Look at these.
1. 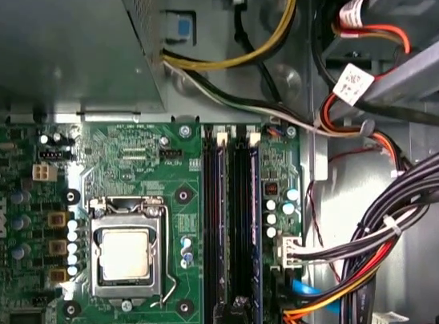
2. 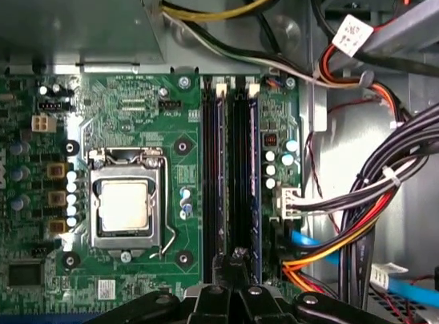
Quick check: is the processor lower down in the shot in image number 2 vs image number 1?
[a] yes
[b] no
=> b
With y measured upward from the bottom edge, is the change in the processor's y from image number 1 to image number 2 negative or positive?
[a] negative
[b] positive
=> b
